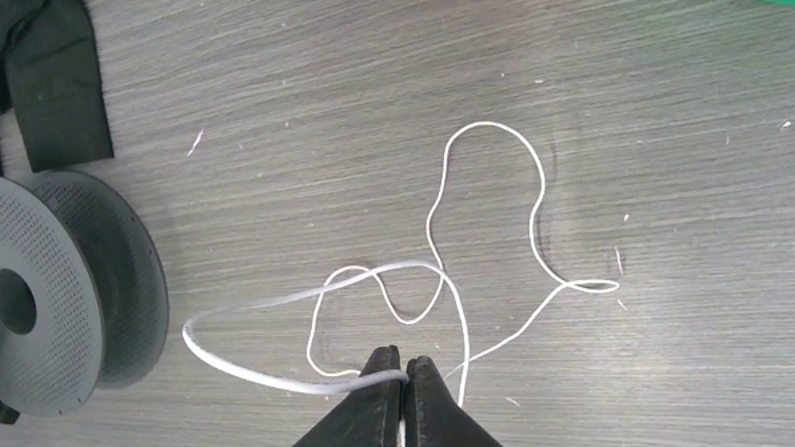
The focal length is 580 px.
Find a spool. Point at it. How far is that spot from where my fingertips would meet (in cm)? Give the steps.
Where the fingertips would meet: pixel (404, 365), depth ≈ 14.9 cm
Spool: pixel (43, 248), depth ≈ 42.5 cm
Ahead = object depth - fingertip depth = 42.5 - 14.9 = 27.6 cm
Right of the fingertips ≈ -27.4 cm
Down from the fingertips ≈ -5.3 cm
Straight-line distance = sqrt(ahead^2 + right^2 + down^2) = sqrt(27.6^2 + (-27.4)^2 + (-5.3)^2) = 39.3 cm
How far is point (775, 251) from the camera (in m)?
0.301
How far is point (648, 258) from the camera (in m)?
0.326
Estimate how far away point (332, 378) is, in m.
0.434
